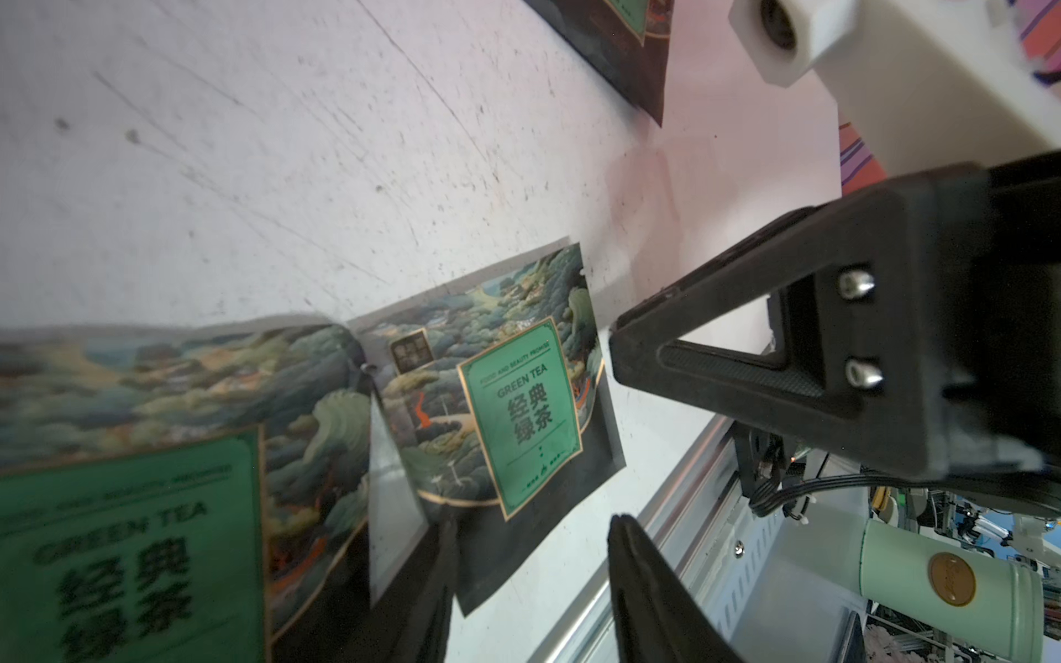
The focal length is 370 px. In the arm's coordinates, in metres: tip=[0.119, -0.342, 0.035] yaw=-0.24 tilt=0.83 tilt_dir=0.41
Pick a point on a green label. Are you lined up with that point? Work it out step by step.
Green label: at (517, 383)
Spot straight below the gripper: (484, 504)
Offset right in the image ~ 0.011 m
Offset up in the image ~ 0.034 m
Image right, in the arm's axes = (cos(yaw), sin(yaw)) = (cos(-0.24), sin(-0.24)) = (0.971, -0.238)
Image up, in the arm's axes = (-sin(yaw), cos(yaw)) = (0.238, 0.971)
Move = offset right * image right + offset up * image up = 0.011 * (0.971, -0.238) + 0.034 * (0.238, 0.971) = (0.019, 0.030) m
New position = tip + move = (0.119, -0.342) + (0.019, 0.030) = (0.138, -0.312) m
Length of the move = sqrt(0.019**2 + 0.030**2) = 0.036 m
Lined up (within 0.02 m)? 0.036 >= 0.02, so no
